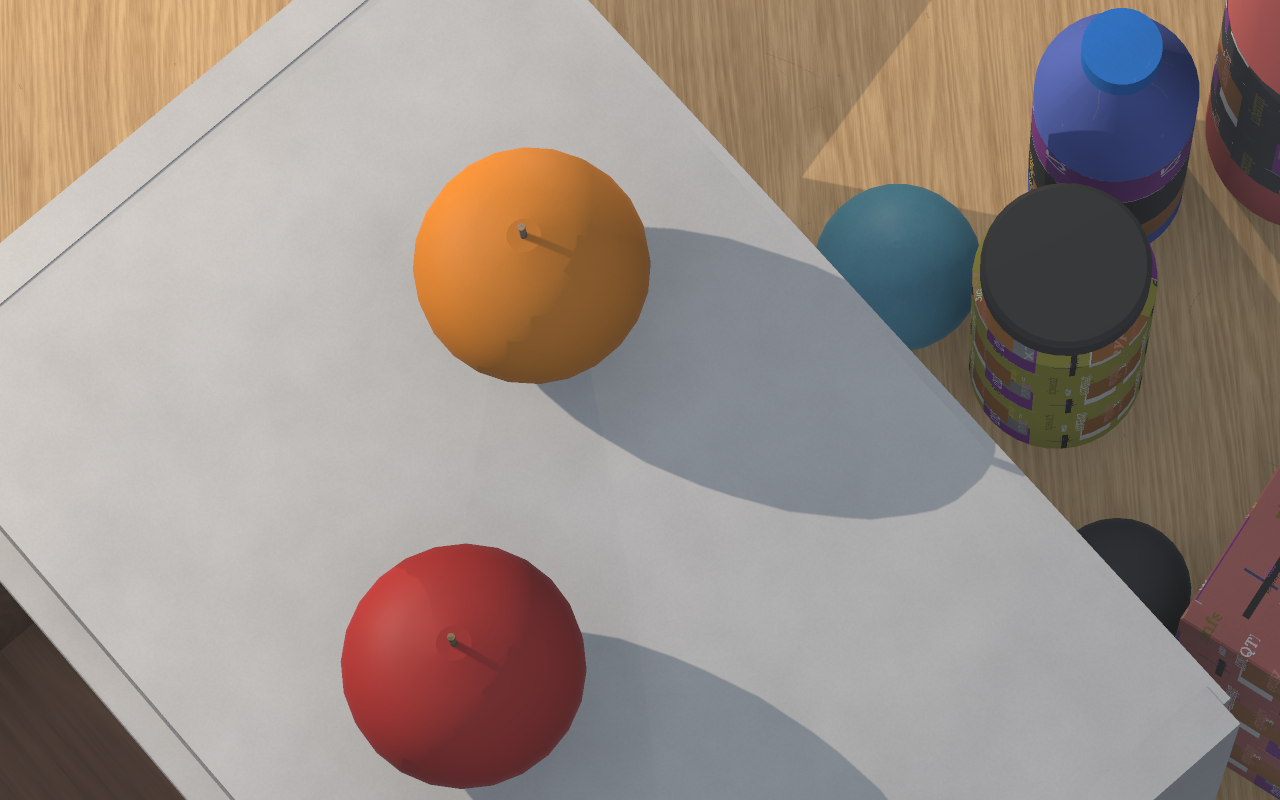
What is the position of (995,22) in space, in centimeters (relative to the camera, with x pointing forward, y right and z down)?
(205.5, 14.5, -15.4)

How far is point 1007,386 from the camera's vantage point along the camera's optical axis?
6.351 feet

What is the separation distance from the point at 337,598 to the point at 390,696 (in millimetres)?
85

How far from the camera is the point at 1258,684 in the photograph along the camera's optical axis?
5.931ft

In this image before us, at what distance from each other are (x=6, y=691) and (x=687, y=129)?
16.47 inches

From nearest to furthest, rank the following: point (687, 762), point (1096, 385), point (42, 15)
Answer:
point (687, 762) < point (1096, 385) < point (42, 15)

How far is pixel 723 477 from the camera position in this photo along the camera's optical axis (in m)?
1.71

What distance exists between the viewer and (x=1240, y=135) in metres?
1.96

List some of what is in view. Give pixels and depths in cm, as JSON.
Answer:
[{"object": "jar", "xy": [1061, 315], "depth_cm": 186.5}, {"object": "bottle", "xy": [1116, 113], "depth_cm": 189.0}]

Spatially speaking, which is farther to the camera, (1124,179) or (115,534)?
(1124,179)

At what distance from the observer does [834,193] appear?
204.0cm

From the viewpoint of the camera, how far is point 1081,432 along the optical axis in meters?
1.98

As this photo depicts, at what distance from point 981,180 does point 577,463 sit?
37.9cm

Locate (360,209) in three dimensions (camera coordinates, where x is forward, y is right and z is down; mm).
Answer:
(1740, -97, -66)

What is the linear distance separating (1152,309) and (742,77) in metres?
0.24

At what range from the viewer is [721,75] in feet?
6.74

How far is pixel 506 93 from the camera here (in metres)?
1.75

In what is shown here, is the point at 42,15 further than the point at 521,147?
Yes
